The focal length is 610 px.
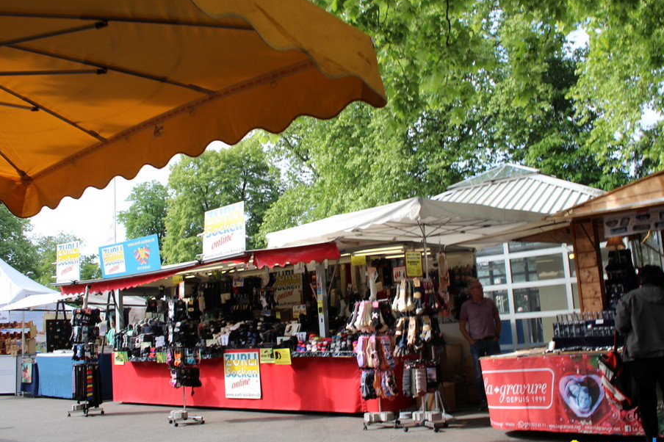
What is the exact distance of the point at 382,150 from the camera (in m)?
22.5

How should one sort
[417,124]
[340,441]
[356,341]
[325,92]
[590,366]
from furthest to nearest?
[417,124] → [356,341] → [340,441] → [590,366] → [325,92]

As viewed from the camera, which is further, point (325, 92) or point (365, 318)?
point (365, 318)

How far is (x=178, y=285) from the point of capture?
11.7 meters

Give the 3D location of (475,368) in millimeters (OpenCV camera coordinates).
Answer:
(2277, 2345, 9757)

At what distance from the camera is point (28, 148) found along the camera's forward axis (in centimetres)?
375

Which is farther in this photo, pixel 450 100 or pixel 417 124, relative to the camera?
pixel 417 124

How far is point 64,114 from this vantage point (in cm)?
347

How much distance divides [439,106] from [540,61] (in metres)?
1.59

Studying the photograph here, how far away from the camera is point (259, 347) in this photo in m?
10.4

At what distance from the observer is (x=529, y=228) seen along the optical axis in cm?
1033

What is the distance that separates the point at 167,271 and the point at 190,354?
163 cm

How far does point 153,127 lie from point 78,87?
0.45 m

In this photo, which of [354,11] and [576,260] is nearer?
[354,11]

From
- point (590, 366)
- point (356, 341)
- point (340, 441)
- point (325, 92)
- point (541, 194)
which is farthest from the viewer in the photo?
point (541, 194)

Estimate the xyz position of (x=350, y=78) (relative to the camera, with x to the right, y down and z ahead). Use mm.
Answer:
(91, -692, 2970)

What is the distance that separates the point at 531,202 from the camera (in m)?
13.0

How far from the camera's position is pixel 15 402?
15551mm

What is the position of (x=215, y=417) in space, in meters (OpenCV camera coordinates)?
(-1.95, 3.29, 10.38)

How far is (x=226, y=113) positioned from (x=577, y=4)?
750 cm

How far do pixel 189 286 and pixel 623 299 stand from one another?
29.1ft

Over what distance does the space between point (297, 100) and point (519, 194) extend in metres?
11.7

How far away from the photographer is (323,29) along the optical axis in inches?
92.3
